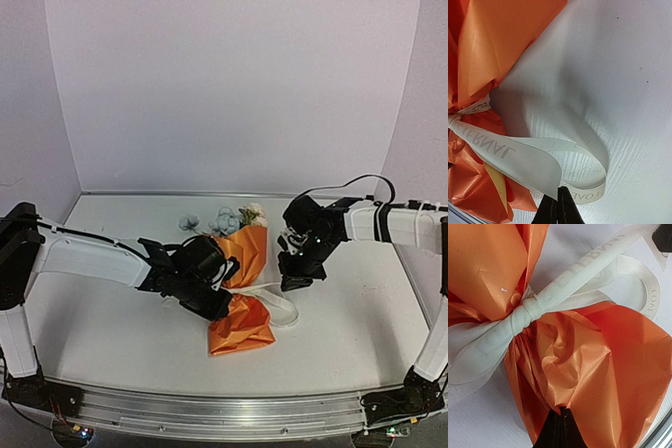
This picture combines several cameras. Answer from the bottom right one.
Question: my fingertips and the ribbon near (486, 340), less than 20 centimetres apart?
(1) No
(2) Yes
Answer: 2

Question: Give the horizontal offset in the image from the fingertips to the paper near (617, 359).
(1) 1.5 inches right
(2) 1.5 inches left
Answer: 1

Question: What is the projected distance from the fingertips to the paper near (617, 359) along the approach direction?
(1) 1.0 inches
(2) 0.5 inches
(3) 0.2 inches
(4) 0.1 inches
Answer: 1

